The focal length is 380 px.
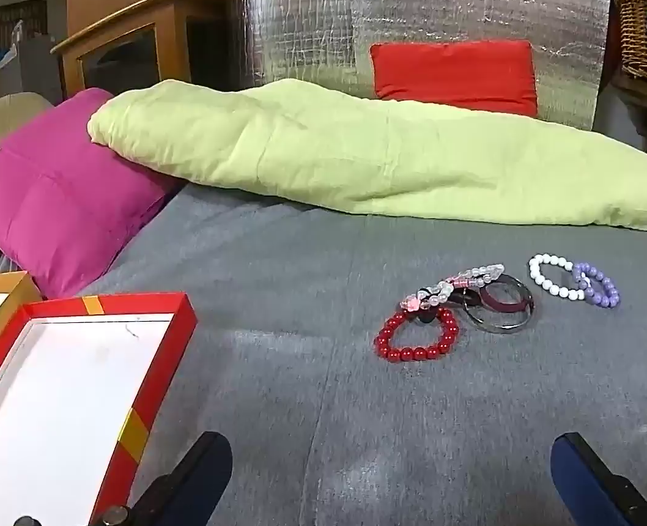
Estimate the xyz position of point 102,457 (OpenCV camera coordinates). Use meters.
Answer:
(-0.159, 0.121, 0.200)

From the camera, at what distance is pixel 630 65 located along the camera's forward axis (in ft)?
1.787

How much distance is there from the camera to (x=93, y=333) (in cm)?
31.3

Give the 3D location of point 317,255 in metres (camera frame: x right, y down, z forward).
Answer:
(-0.006, -0.007, 0.382)

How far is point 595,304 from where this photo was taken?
27.3 centimetres

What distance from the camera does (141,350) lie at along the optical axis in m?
0.284

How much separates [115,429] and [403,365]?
0.702 ft

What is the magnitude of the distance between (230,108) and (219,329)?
11.74 inches

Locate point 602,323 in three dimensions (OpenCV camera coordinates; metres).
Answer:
(0.235, 0.043, 0.253)

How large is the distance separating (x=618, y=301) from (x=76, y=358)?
1.679 ft

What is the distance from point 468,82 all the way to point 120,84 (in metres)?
0.887

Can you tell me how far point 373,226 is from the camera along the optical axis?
423 millimetres

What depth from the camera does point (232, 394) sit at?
0.243m

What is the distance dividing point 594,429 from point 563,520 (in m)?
0.070

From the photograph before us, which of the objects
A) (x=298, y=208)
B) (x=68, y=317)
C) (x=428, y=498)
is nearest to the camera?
(x=428, y=498)

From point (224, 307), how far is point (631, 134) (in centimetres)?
115.9

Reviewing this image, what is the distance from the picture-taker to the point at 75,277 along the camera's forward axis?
1.278 ft

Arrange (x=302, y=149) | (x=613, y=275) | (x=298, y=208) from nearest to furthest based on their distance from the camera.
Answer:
(x=613, y=275)
(x=302, y=149)
(x=298, y=208)

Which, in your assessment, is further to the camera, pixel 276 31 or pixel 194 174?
pixel 276 31

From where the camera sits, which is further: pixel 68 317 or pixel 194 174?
pixel 194 174

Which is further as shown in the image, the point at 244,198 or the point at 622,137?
the point at 622,137

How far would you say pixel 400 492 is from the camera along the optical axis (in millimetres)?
170

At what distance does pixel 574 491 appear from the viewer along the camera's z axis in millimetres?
70
